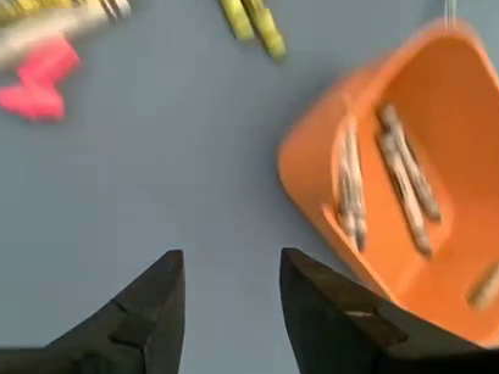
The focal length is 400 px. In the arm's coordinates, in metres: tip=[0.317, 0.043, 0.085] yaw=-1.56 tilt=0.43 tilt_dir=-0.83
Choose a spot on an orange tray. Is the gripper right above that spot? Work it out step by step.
Orange tray: pixel (488, 172)
Spot straight below the gripper: (157, 232)
Error right in the picture ≈ 0.190 m
Error up in the picture ≈ 0.031 m
Picture right, in the arm's axes = (cos(yaw), sin(yaw)) = (cos(-1.56), sin(-1.56)) = (0.011, -1.000)
Picture up, in the arm's axes = (-sin(yaw), cos(yaw)) = (1.000, 0.011)
Move = error right × picture right + error up × picture up = 0.190 × (0.011, -1.000) + 0.031 × (1.000, 0.011) = (0.033, -0.190) m
Goal = tip + move = (0.317, 0.043) + (0.033, -0.190) = (0.350, -0.147) m
Distance to move = √(0.033² + (-0.190)²) = 0.193 m
Lined up (within 0.02 m)? 0.193 ≥ 0.02, so no
